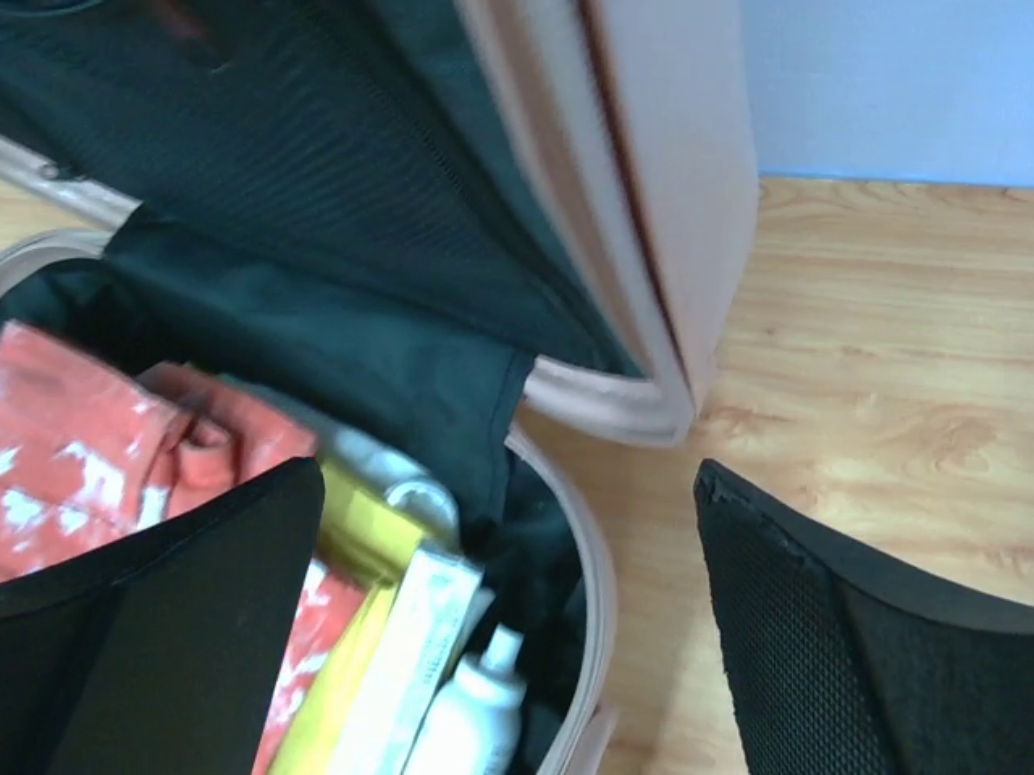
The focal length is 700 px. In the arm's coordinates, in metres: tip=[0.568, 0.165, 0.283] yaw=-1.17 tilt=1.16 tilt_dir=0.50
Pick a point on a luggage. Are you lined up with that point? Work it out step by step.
Luggage: at (299, 241)
Spot straight below the gripper: (595, 528)
Error right in the picture ≈ -0.110 m
Error up in the picture ≈ 0.112 m
Picture right, in the arm's axes = (cos(yaw), sin(yaw)) = (cos(-1.17), sin(-1.17)) = (0.390, -0.921)
Picture up, in the arm's axes = (-sin(yaw), cos(yaw)) = (0.921, 0.390)
Move = error right × picture right + error up × picture up = -0.110 × (0.390, -0.921) + 0.112 × (0.921, 0.390) = (0.060, 0.145) m
New position = tip + move = (0.568, 0.165) + (0.060, 0.145) = (0.628, 0.310) m
Length of the move = √(0.060² + 0.145²) = 0.157 m
Lined up (within 0.02 m)? 0.157 ≥ 0.02, so no
